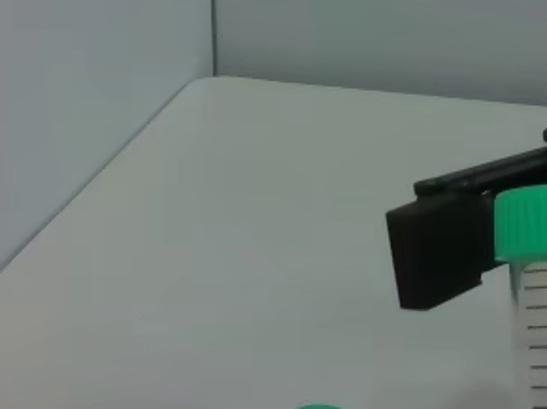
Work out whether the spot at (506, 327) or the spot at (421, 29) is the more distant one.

It would be the spot at (421, 29).

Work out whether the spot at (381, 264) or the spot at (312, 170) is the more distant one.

It would be the spot at (312, 170).

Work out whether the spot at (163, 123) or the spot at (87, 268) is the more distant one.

It would be the spot at (163, 123).

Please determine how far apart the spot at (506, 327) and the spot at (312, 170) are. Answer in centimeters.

The distance is about 18.9 cm.

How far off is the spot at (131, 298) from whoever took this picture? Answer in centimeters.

The camera is 56.3 cm from the spot at (131, 298).

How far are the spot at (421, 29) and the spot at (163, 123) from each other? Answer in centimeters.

Approximately 19.0 cm.

